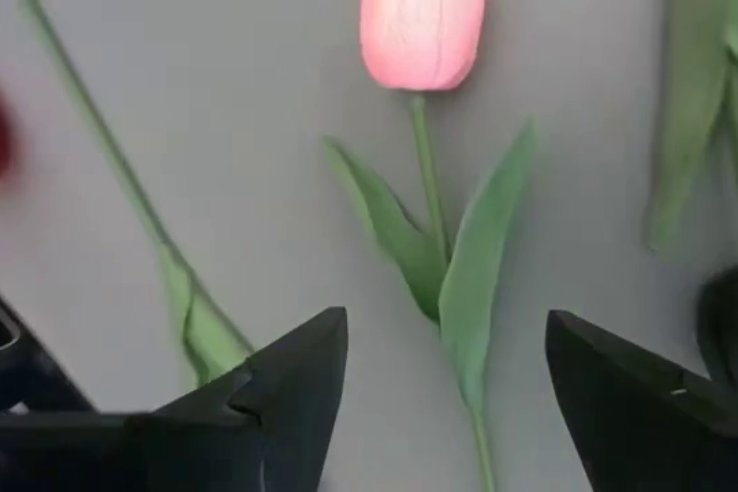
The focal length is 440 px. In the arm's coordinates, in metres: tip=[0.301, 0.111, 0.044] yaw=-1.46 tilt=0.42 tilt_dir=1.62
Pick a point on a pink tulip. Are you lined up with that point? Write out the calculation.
Pink tulip: pixel (424, 38)
Spot straight below the gripper: (495, 266)
Offset right in the picture ≈ -0.020 m
Offset up in the picture ≈ 0.068 m
Picture right, in the arm's axes = (cos(yaw), sin(yaw)) = (cos(-1.46), sin(-1.46)) = (0.111, -0.994)
Picture up, in the arm's axes = (-sin(yaw), cos(yaw)) = (0.994, 0.111)
Move = offset right * picture right + offset up * picture up = -0.020 * (0.111, -0.994) + 0.068 * (0.994, 0.111) = (0.065, 0.027) m
Goal = tip + move = (0.301, 0.111) + (0.065, 0.027) = (0.366, 0.138) m
Length of the move = sqrt(0.065^2 + 0.027^2) = 0.070 m
Lined up (within 0.02 m)? 0.070 >= 0.02, so no
